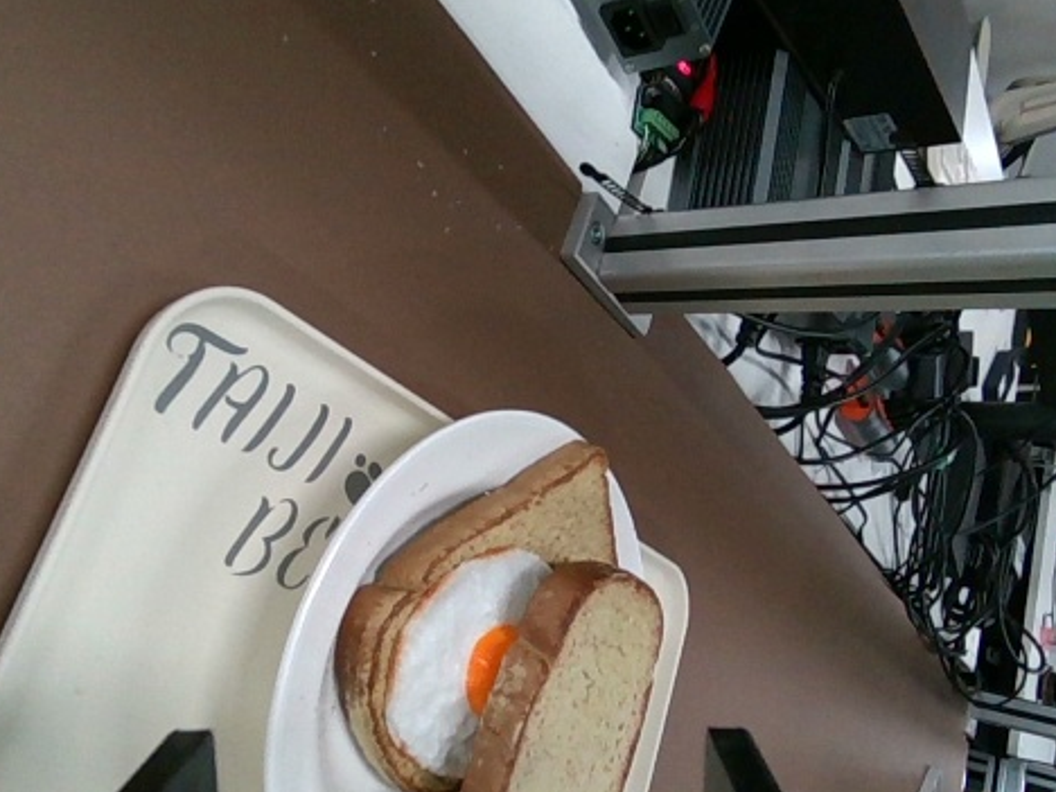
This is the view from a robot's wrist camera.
Query: Would the tray located at (242, 434) be on the right or left hand side of a person looking over the camera's shoulder?
Result: Left.
Query: Were the tray located at (242, 434) exchanged with an item placed at the very middle of the picture, in which direction, right or left, would the item be carried?
Result: Left.
